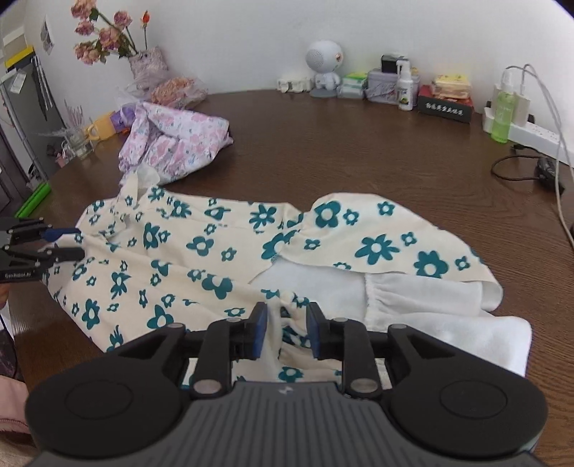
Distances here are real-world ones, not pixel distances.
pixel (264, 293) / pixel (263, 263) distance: 5.4 cm
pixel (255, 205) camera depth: 27.9 cm
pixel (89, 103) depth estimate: 132.3 cm
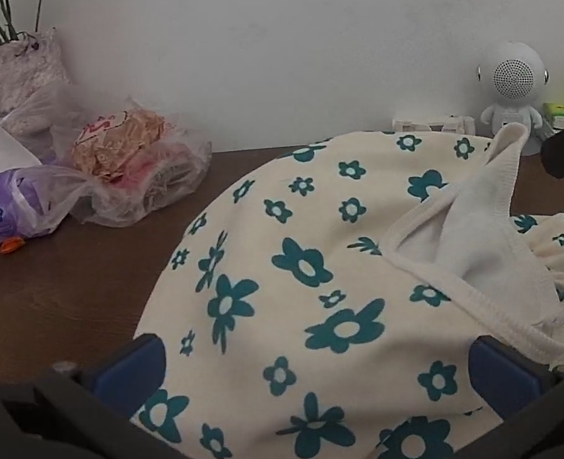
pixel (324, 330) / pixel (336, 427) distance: 3.7 cm
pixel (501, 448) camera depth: 6.4 cm
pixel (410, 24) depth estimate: 52.7 cm
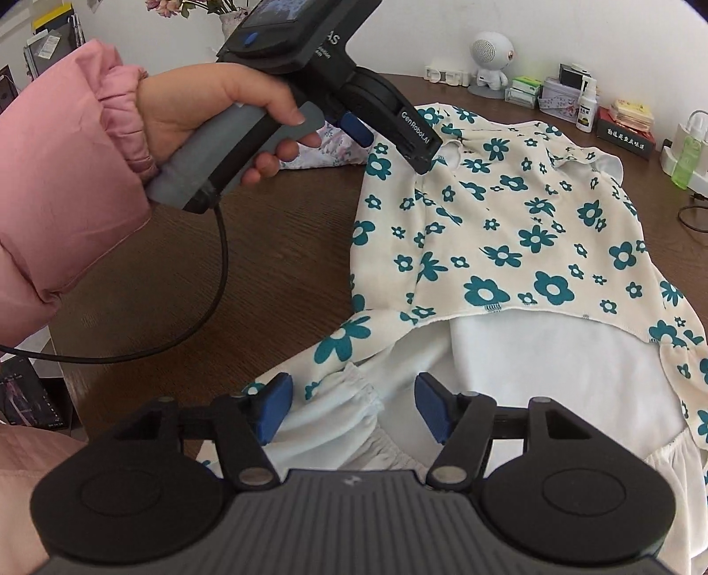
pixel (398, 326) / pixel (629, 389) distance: 15.6 cm
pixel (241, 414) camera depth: 8.1 cm
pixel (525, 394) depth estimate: 16.3 cm
